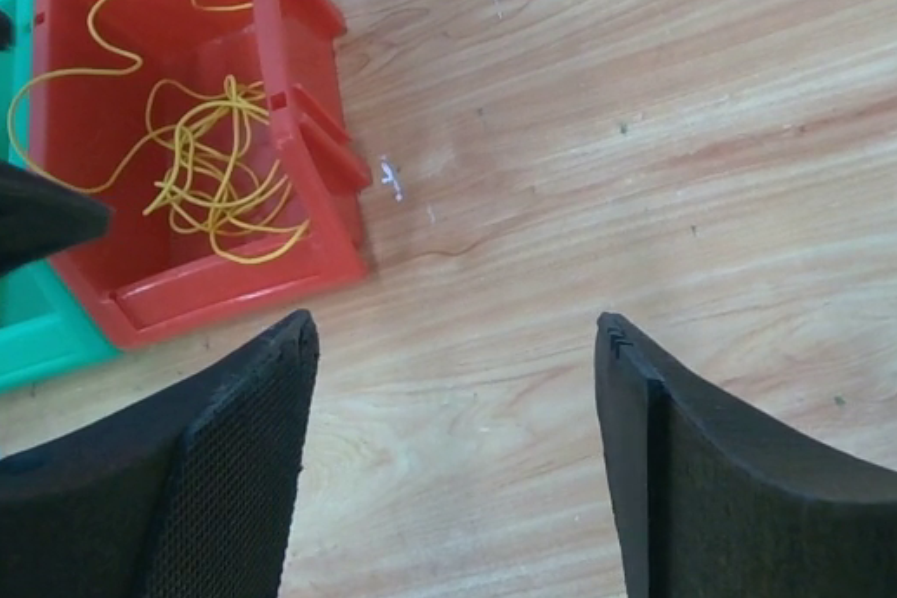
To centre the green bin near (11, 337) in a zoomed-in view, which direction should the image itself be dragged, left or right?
right

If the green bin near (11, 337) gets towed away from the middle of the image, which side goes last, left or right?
right

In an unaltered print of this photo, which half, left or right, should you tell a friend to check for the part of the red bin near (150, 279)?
left

